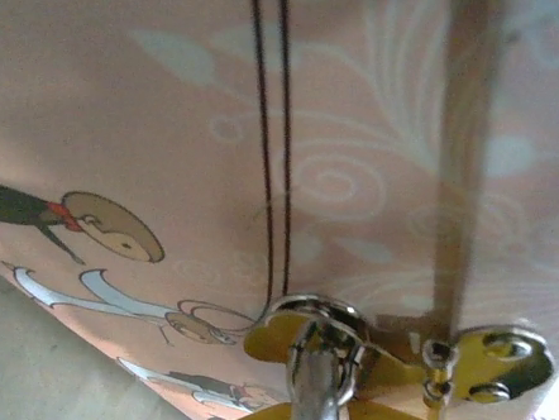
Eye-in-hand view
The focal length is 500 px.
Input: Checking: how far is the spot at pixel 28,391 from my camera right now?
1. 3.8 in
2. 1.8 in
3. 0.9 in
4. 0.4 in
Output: 1. 3.8 in
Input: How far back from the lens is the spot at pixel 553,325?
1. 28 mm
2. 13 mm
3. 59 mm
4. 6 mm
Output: 3. 59 mm
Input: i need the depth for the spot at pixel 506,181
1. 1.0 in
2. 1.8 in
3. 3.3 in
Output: 2. 1.8 in
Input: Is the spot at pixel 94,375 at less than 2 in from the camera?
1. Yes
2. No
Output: 2. No
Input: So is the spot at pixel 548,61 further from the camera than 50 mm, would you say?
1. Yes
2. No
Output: 2. No
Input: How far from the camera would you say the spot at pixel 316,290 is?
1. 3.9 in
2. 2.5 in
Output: 2. 2.5 in
